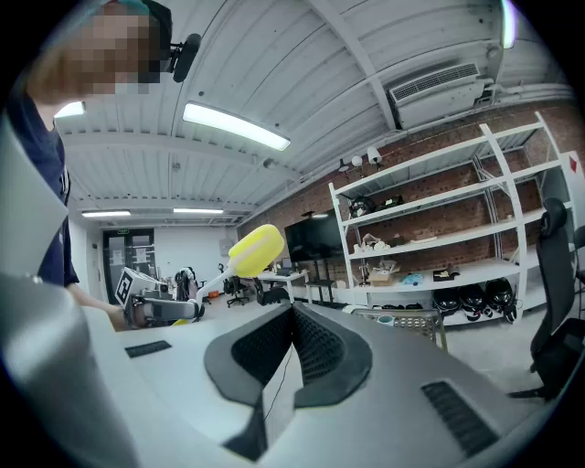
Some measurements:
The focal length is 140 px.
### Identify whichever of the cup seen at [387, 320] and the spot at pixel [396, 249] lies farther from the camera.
The spot at pixel [396, 249]

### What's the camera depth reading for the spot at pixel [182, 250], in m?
3.74 metres

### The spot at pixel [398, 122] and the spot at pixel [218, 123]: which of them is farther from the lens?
The spot at pixel [398, 122]

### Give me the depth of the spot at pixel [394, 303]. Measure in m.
1.58 metres

